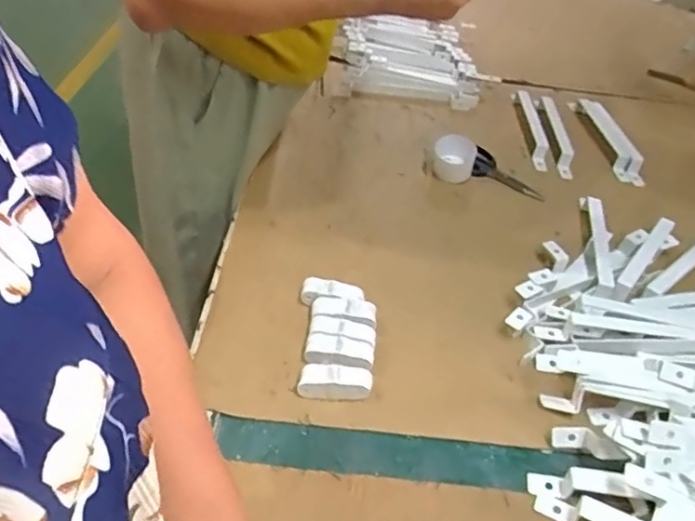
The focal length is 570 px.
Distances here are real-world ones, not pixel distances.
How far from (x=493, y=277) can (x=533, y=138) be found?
0.38 metres

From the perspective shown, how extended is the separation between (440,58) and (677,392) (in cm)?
89.7

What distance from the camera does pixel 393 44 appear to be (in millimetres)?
1345

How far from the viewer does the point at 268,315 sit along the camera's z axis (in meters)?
0.72

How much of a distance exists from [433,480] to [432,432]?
56mm

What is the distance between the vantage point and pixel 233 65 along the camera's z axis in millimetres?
741

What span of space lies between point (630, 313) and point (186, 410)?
1.815ft

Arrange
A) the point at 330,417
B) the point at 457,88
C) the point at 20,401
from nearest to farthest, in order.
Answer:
1. the point at 20,401
2. the point at 330,417
3. the point at 457,88

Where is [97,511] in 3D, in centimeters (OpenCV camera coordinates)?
(-9.7, 9.7, 22.2)

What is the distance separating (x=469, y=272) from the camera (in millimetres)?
809

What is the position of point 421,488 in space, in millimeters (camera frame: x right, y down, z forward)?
(71, 220, 555)

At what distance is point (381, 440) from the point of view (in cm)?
59.6

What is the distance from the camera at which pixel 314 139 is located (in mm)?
1048

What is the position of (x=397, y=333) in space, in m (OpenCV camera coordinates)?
(0.062, 0.091, 0.714)

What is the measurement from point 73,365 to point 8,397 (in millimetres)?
31

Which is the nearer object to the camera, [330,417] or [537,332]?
[330,417]

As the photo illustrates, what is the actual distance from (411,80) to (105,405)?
3.535 feet

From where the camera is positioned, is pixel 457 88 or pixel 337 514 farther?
pixel 457 88

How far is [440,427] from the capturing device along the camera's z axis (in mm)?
615

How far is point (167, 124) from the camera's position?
0.76 metres

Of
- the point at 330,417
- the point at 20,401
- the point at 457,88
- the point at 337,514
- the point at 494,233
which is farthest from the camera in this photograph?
the point at 457,88

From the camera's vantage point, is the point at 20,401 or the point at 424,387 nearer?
the point at 20,401

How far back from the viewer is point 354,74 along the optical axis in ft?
3.92
